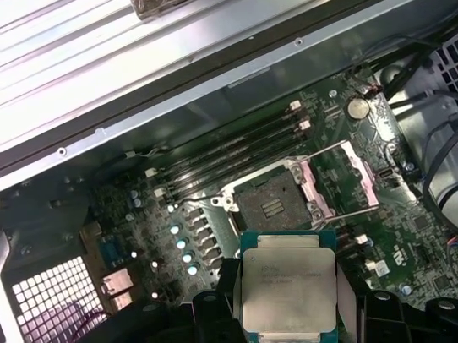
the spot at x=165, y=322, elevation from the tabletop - 23.2cm
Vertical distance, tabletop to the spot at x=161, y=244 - 1.8cm
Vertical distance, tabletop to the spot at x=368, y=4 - 16.7cm
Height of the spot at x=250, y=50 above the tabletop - 16.8cm
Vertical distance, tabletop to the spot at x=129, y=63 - 0.0cm
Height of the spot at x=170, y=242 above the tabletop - 1.8cm
